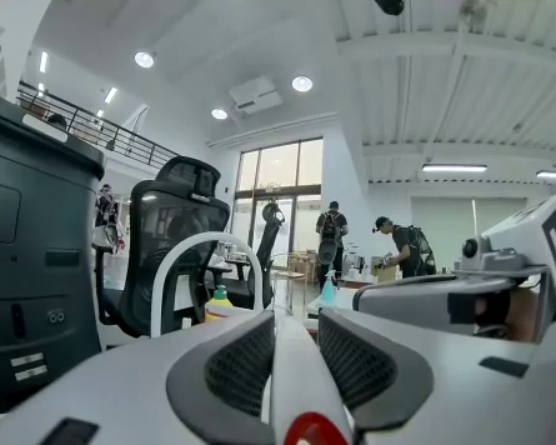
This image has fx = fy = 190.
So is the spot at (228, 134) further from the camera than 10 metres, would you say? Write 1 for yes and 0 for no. 0
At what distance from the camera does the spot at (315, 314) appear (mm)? Around 958 millimetres
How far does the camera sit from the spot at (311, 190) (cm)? Around 531.2 centimetres
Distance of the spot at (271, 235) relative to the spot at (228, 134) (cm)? Around 571.5 centimetres
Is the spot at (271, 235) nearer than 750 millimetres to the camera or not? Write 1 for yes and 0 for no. 0
